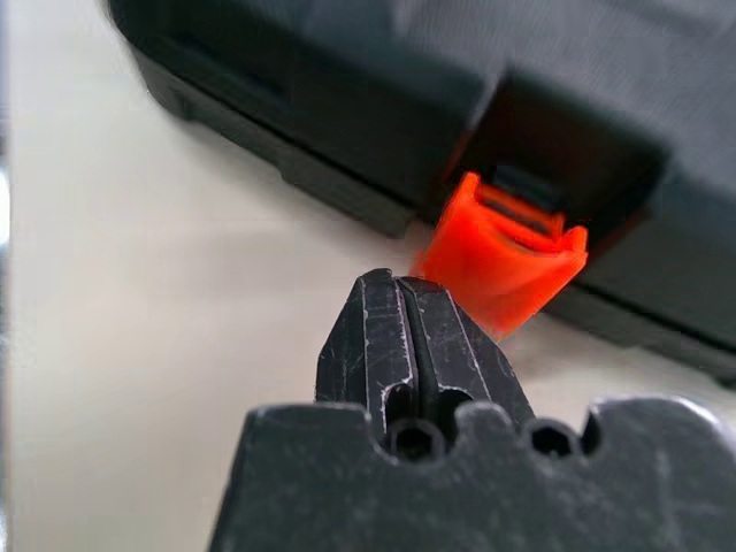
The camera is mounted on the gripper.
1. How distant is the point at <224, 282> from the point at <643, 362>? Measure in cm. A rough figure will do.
It's about 12 cm.
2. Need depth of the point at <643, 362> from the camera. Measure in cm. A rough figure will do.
Looks like 13 cm.
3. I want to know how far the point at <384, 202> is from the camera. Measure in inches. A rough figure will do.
Estimated at 5 in.
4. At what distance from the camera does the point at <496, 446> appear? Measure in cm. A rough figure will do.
5 cm or so.
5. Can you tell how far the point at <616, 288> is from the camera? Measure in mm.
Around 107 mm.
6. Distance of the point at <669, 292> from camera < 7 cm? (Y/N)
N
